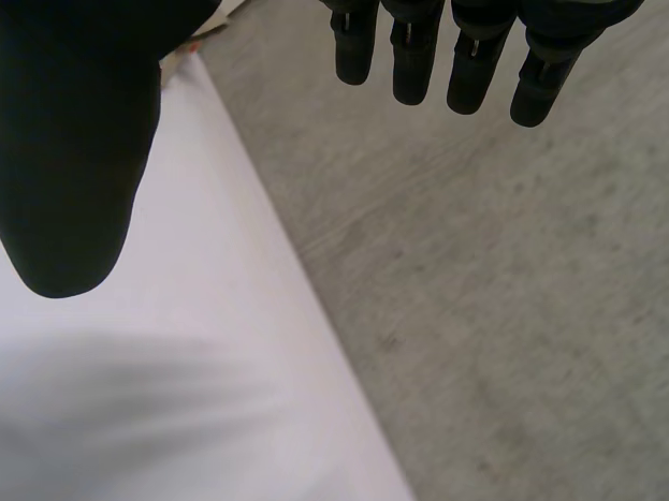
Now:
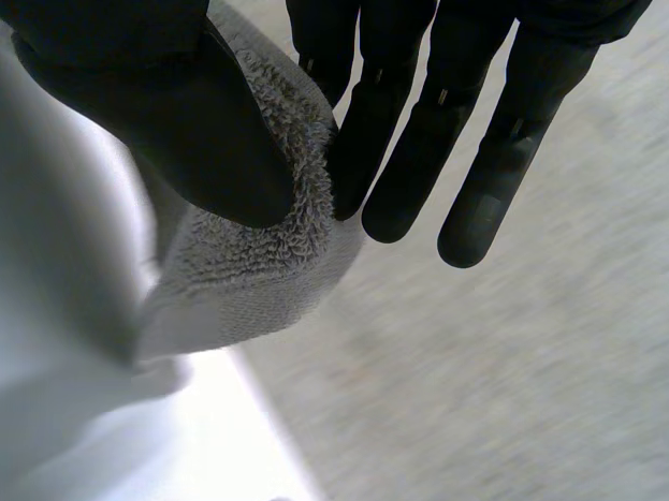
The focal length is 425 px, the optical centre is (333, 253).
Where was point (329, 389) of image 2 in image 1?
[475, 483]
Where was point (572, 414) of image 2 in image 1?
out of view
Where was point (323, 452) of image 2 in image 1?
out of view
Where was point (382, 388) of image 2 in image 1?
[534, 489]
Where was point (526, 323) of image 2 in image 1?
out of view
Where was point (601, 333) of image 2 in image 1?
out of view
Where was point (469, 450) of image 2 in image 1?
out of view
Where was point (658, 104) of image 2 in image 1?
out of view
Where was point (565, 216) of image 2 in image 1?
out of view
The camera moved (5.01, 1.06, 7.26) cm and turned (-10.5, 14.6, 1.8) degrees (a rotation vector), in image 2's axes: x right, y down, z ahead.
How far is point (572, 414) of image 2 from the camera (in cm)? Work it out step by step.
In image 1: out of view, so can't triangulate
Depth by eye ~ 51.5 cm
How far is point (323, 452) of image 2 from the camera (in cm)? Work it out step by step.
In image 1: out of view, so can't triangulate
Depth by eye ~ 55.6 cm
